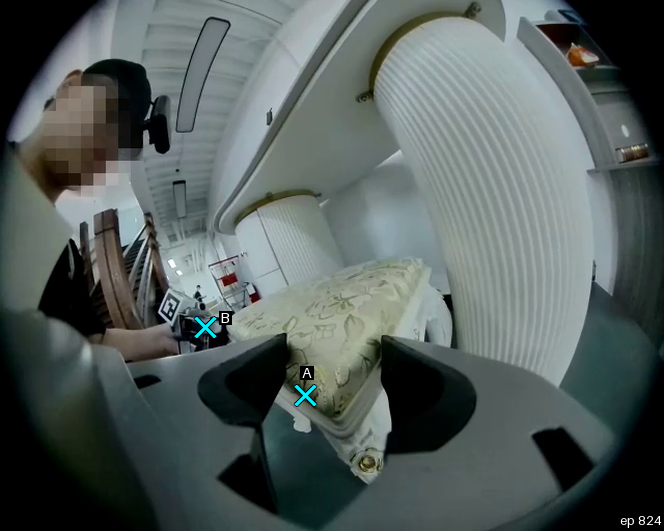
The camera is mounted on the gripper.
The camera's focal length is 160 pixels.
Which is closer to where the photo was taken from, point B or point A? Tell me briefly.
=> Weighing point B against point A for camera distance, the nearer is point A.
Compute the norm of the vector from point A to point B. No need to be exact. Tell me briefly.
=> The straight-line distance between point A and point B is 30 cm.
